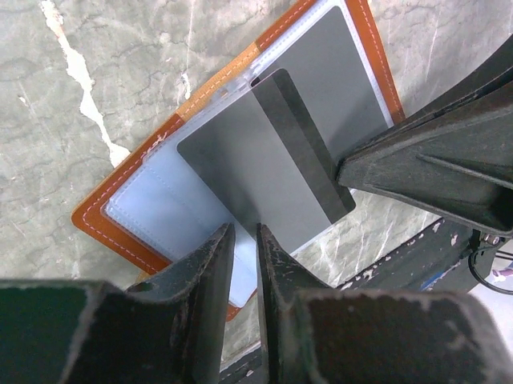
The gripper's remaining advance to be level with the grey card seen at (256,160) is 2.2 centimeters.
Relative to the jaws, the side-to-side position of the grey card seen at (256,160) is 0.1 centimeters to the left.
